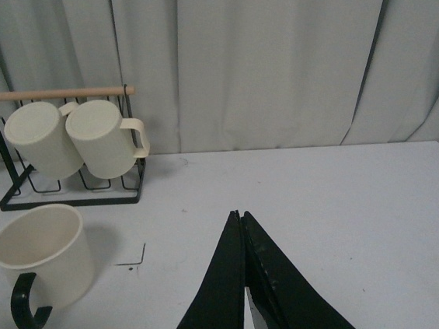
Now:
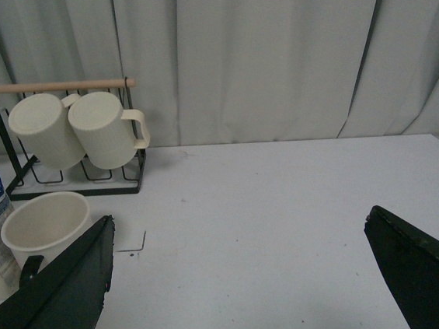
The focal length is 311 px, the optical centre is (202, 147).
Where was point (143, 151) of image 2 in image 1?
[143, 159]
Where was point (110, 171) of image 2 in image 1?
[109, 180]
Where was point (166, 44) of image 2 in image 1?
[166, 51]
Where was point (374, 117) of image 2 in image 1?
[378, 123]
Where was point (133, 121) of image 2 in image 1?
[132, 130]
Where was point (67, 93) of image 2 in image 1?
[65, 101]
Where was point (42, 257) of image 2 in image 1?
[34, 275]
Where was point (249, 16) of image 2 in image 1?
[251, 22]
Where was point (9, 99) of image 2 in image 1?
[6, 107]
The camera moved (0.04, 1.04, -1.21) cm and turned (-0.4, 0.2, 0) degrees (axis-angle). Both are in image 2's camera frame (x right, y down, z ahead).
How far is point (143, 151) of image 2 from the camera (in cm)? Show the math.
In image 1: (143, 159)
Lens distortion: small
Corrected for the turn = (143, 159) rotated by (0.4, -0.2, 0) degrees = (142, 157)
Disparity in y = 157 - 151 = 6 px, too small to triangulate
Depth ≈ 61.8 cm
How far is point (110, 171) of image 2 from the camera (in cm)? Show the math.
In image 1: (109, 180)
Lens distortion: small
Corrected for the turn = (109, 180) rotated by (0.4, -0.2, 0) degrees = (108, 178)
Disparity in y = 178 - 171 = 7 px, too small to triangulate
Depth ≈ 53.0 cm
